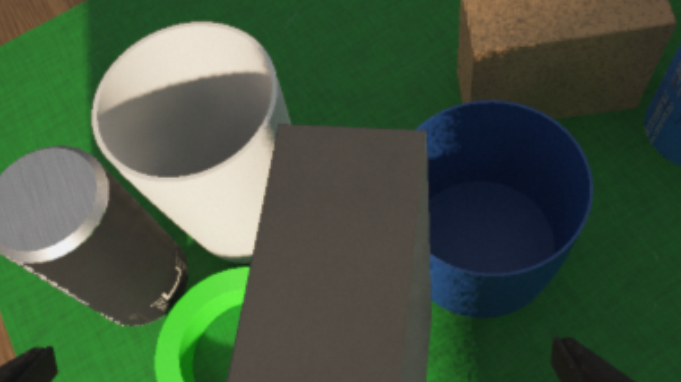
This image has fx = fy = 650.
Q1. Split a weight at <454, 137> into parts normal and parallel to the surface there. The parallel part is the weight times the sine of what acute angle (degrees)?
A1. 89°

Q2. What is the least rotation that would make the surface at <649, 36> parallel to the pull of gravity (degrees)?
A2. 1°

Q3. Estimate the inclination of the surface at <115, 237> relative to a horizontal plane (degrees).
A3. 90°

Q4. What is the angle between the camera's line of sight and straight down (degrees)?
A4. 29°

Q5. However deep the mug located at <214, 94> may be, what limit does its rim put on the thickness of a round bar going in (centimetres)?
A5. 9 centimetres

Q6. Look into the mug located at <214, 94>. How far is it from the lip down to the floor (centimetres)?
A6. 12 centimetres

